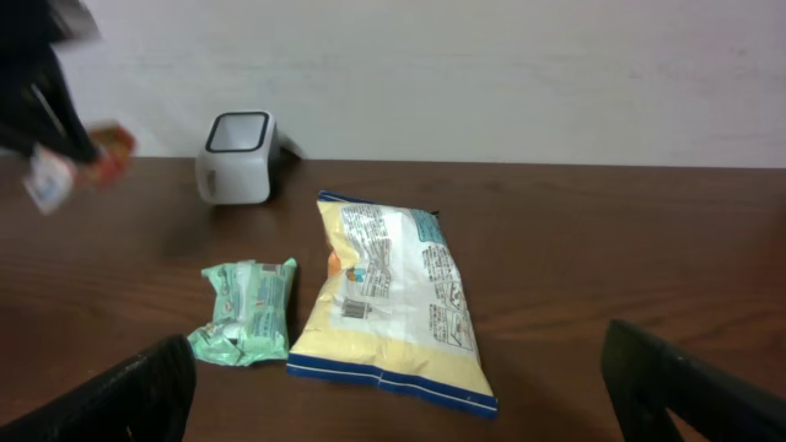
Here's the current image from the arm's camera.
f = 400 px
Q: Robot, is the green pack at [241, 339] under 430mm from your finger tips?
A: Yes
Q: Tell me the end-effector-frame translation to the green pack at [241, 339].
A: Left: 104mm, then down: 120mm, then forward: 144mm
